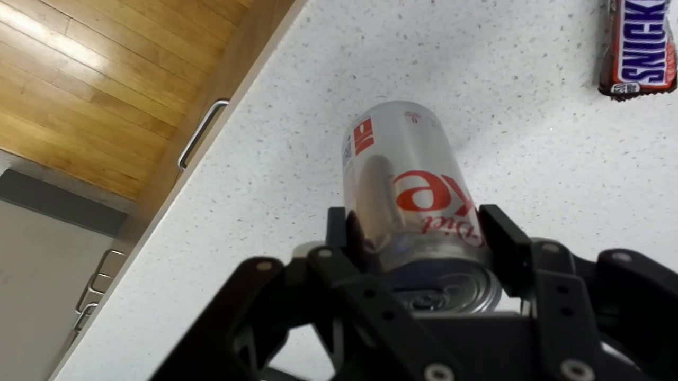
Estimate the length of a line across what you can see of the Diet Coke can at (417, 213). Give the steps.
Actual span ≈ 4.6 cm
Endpoints: (360, 234), (469, 195)
Span in the image = √((469 - 360)² + (234 - 195)²) = 116 px
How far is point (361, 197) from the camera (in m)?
0.158
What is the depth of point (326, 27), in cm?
19.3
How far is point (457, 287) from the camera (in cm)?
13.7
